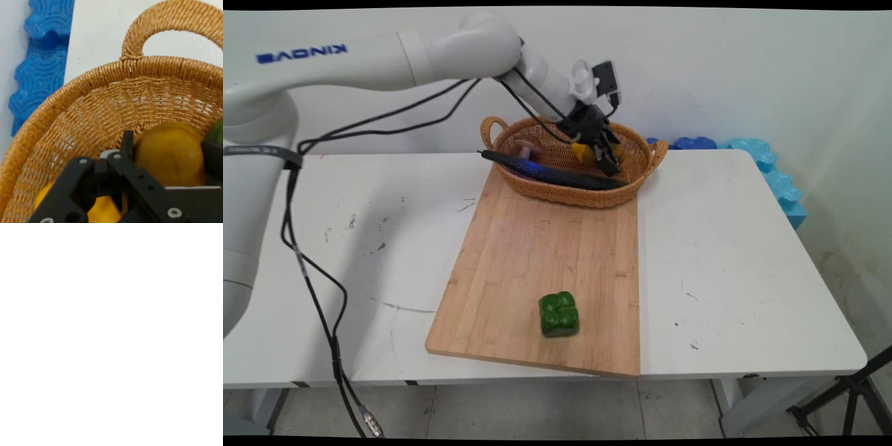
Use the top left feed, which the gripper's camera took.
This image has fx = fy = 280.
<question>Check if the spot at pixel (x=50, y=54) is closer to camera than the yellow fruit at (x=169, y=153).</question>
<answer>no</answer>
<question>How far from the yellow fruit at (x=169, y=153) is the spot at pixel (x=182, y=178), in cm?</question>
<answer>1.6 cm</answer>
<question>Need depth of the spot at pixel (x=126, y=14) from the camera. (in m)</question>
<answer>0.390 m</answer>
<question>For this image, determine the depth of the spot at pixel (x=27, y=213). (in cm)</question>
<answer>28.6 cm</answer>
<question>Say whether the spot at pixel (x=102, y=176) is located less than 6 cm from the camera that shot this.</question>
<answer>no</answer>
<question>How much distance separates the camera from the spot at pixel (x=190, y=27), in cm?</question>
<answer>19.7 cm</answer>
